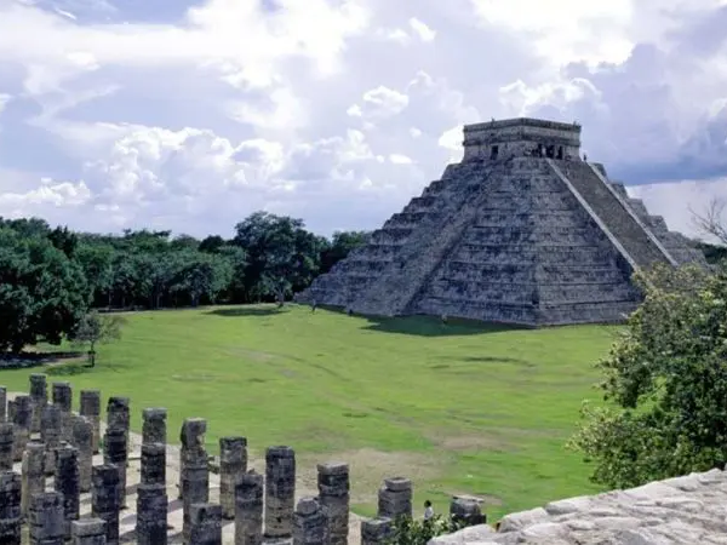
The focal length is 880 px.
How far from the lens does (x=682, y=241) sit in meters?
56.8

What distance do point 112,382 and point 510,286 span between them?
23142 mm

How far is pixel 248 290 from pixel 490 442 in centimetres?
4344

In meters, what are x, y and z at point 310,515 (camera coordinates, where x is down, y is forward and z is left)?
(3.26, 11.77, 0.71)

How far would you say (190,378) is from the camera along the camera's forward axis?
28265 mm

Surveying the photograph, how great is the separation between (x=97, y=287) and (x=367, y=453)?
36423 mm

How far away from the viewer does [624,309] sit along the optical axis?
149ft

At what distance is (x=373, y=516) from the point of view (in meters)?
14.9

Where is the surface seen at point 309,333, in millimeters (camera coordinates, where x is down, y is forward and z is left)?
(2911, 41754, 2568)

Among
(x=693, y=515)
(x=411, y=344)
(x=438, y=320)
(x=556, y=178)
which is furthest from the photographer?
(x=556, y=178)

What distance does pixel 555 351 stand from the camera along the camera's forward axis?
34.1 m

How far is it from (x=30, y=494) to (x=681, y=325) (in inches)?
437

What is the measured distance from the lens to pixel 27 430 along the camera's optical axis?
19.1m

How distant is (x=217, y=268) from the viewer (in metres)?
58.0

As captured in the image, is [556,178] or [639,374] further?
[556,178]

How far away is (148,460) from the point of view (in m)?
15.5

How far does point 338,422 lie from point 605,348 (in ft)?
54.4

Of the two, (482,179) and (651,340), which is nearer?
(651,340)

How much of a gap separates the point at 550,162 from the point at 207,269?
900 inches

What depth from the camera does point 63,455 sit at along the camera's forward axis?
14.2 metres

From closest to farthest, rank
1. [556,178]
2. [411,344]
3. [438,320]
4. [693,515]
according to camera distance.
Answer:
[693,515]
[411,344]
[438,320]
[556,178]

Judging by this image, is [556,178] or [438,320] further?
[556,178]

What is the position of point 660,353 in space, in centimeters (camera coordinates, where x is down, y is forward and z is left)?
(118, 1304, -436)
